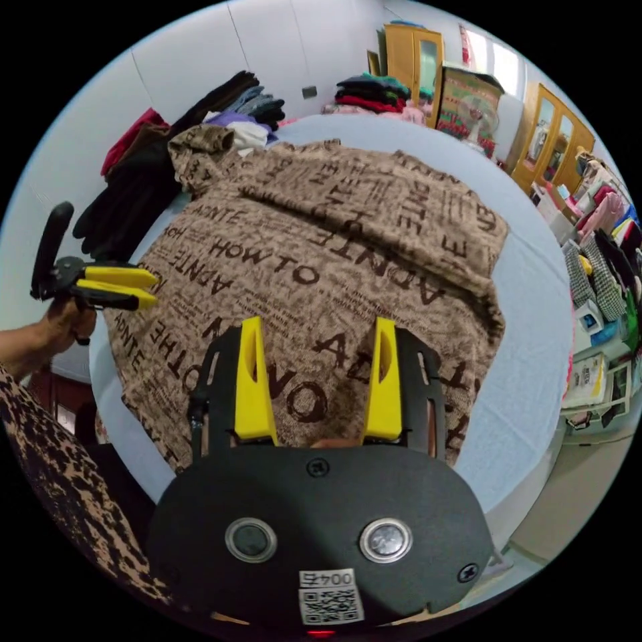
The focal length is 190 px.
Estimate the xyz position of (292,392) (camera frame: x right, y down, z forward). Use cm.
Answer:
(-2.6, 6.1, 16.0)

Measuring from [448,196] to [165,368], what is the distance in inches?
19.13

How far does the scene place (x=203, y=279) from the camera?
220 millimetres

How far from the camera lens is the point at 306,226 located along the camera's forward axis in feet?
0.74

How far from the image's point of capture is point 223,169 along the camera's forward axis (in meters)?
0.32

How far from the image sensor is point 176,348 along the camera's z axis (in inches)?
7.45

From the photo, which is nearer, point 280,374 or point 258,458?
point 258,458

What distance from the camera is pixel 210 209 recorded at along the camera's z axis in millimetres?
283

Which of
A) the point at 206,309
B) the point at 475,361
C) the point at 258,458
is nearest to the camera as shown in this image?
the point at 258,458

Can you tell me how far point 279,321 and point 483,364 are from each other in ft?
0.69

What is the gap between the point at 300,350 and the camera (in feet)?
0.57

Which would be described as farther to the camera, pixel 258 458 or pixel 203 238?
pixel 203 238

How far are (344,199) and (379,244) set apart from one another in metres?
0.11

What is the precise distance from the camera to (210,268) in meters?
0.22

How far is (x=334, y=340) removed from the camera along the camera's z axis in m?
0.17

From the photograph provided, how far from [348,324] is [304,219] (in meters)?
0.16

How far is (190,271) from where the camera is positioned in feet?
0.75

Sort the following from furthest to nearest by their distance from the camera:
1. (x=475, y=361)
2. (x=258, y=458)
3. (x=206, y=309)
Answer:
(x=206, y=309)
(x=475, y=361)
(x=258, y=458)

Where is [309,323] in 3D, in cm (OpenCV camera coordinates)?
(-1.2, -0.2, 18.1)

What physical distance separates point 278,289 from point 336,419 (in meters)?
0.14

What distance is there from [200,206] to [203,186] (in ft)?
0.23

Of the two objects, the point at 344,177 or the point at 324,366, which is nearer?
the point at 324,366

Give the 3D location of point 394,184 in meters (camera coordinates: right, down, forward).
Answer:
(0.121, -0.233, 0.245)
